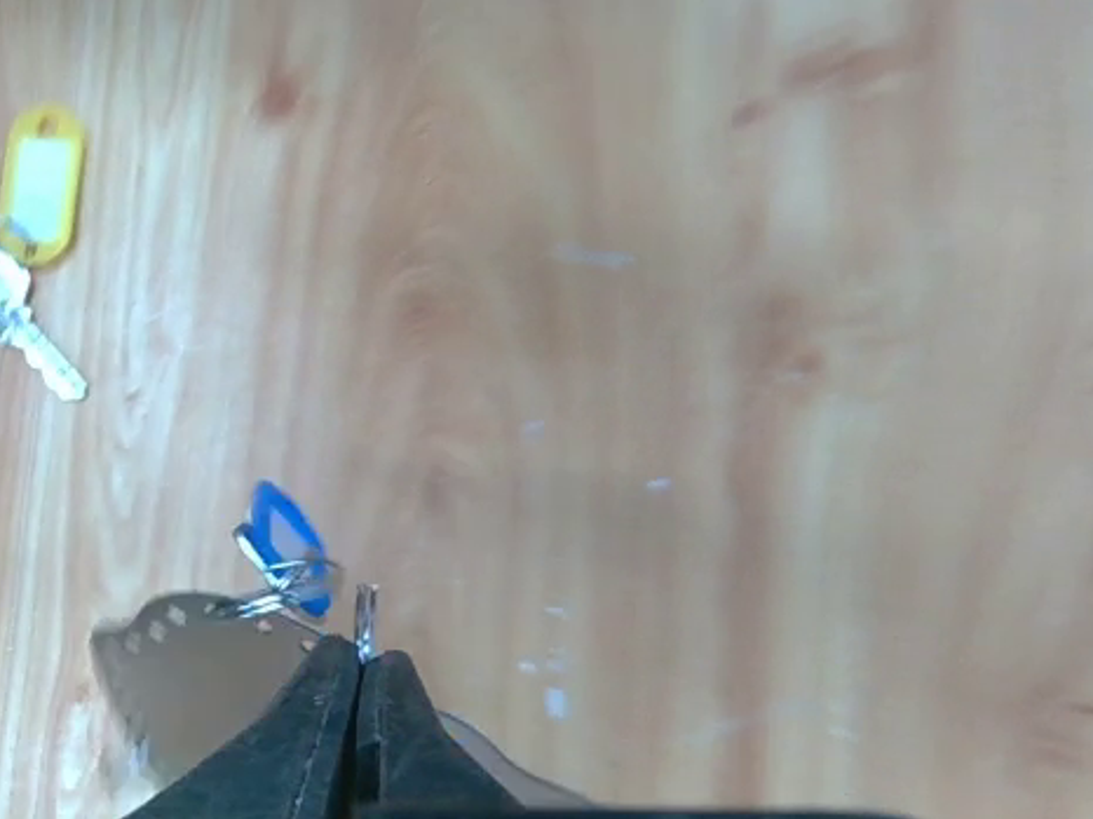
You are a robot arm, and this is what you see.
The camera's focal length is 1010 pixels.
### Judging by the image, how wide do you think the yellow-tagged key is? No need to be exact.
2 cm

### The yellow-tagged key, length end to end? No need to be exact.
5 cm

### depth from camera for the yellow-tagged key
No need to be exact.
30 cm

